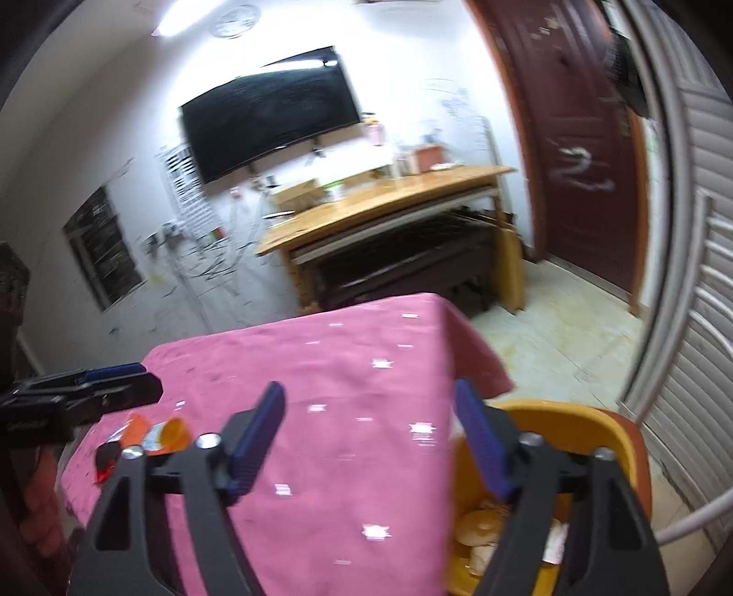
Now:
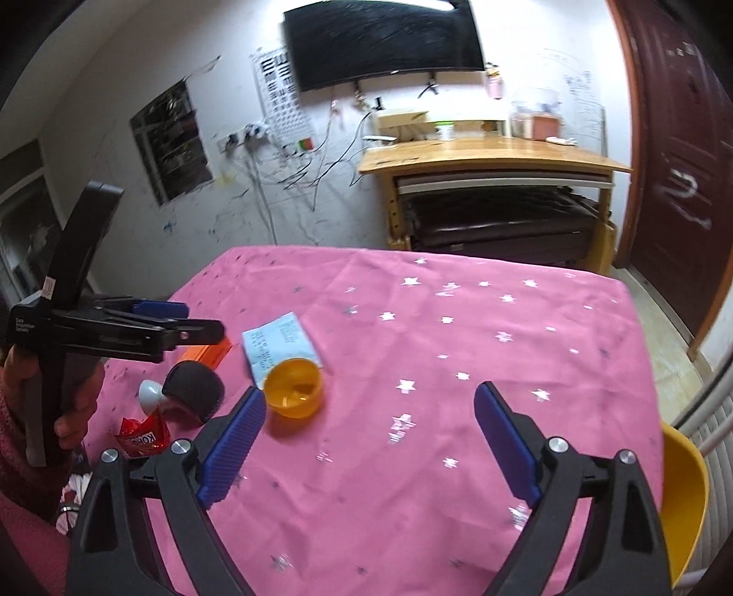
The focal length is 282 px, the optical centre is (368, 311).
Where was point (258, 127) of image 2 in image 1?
[173, 225]
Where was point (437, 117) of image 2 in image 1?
[326, 180]
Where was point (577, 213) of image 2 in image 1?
[471, 229]
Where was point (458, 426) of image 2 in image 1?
hidden
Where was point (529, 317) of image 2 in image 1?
[325, 353]
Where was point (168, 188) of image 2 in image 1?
[108, 291]
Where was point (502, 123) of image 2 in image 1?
[388, 167]
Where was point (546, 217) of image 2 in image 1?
[442, 243]
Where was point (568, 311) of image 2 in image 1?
[364, 337]
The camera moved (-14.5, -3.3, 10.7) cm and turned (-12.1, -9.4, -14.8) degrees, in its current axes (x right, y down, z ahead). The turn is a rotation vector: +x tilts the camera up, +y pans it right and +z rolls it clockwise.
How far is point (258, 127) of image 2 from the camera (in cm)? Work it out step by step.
Match in image 1: (173, 225)
Lens distortion: too large to triangulate
Estimated depth: about 138.4 cm
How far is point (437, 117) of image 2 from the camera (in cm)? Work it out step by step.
Match in image 1: (326, 180)
Lens distortion: too large to triangulate
Estimated depth: about 133.1 cm
